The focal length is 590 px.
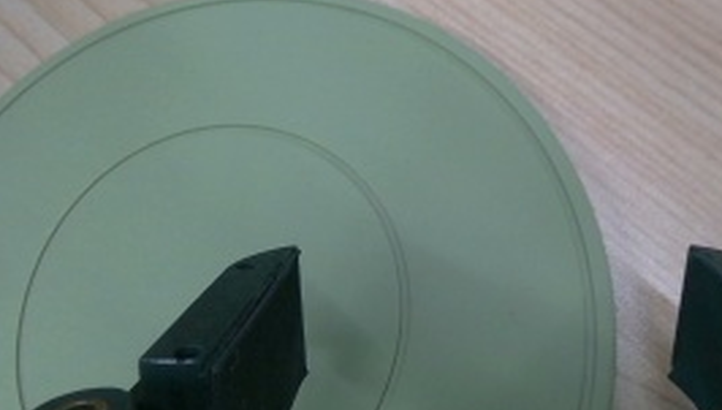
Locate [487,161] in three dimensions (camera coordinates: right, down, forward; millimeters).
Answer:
(26, -9, 120)

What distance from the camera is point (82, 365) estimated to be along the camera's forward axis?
4.93 inches

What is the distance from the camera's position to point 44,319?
0.134 metres

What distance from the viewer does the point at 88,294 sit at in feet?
0.436

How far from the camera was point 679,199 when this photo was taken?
0.383ft

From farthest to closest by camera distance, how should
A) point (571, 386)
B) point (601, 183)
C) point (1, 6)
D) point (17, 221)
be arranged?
point (1, 6), point (17, 221), point (601, 183), point (571, 386)

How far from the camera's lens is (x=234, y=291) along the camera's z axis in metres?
0.083

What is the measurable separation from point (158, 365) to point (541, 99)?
100 mm

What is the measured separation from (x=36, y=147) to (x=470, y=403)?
115mm

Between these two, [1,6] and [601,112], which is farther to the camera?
[1,6]

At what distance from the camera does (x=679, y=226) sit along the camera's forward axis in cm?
11.5

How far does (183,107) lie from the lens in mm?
143

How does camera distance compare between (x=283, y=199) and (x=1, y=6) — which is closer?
(x=283, y=199)

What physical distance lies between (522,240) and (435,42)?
0.167 feet

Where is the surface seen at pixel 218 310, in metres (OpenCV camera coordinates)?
(-0.018, 0.014, 0.078)

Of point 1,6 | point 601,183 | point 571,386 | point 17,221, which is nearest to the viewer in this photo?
point 571,386

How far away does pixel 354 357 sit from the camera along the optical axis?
0.114m

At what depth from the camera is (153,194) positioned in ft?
0.451

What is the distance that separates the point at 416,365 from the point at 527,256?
30 mm

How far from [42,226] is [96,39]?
0.048 metres

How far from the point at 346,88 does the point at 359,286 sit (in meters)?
0.045

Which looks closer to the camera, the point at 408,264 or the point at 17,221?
the point at 408,264

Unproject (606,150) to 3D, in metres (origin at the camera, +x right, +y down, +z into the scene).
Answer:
(0.054, -0.012, 0.124)
